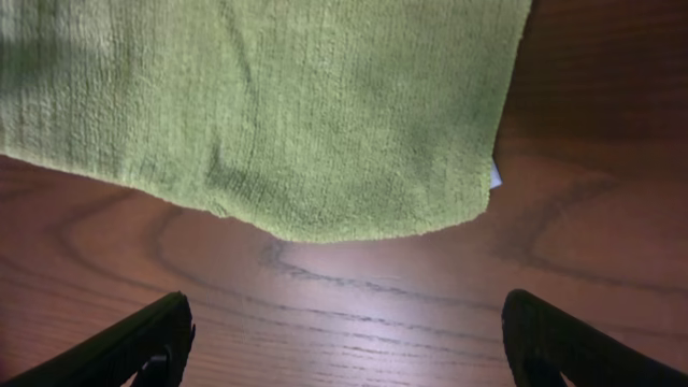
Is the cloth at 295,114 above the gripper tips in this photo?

Yes.

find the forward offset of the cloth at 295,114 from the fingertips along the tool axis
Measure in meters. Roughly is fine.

That'd be 0.13 meters.

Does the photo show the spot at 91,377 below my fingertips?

Yes.

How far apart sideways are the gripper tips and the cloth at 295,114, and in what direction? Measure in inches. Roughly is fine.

Just about 1 inch to the left.

